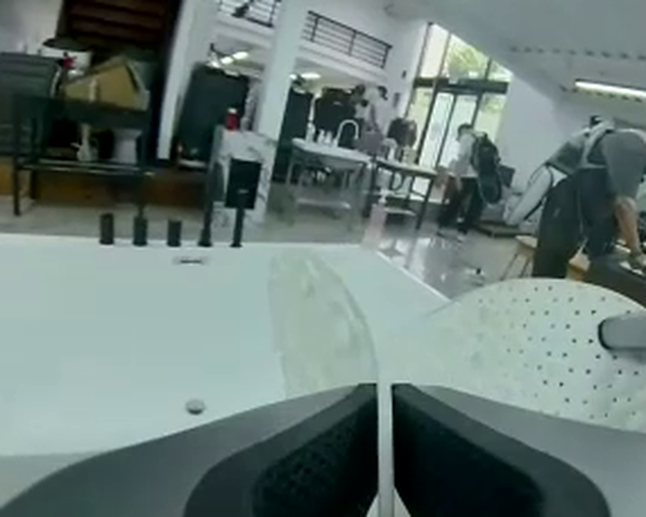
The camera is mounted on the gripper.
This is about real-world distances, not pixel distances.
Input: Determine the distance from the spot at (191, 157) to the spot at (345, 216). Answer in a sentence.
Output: The distance from the spot at (191, 157) to the spot at (345, 216) is 6.1 ft.
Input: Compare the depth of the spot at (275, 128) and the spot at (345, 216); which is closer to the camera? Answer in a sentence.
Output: Of the spot at (275, 128) and the spot at (345, 216), the lower depth value goes to the spot at (275, 128).
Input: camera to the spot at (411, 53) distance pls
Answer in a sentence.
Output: Looking through the camera, the spot at (411, 53) is about 15.6 ft away.
